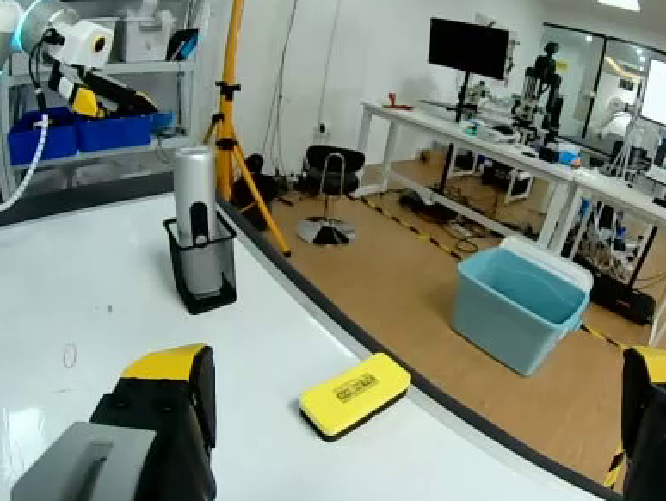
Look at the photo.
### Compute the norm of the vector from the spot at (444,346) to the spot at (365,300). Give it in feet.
1.5

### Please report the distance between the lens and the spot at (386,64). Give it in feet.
10.1

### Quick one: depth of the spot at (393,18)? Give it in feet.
9.3

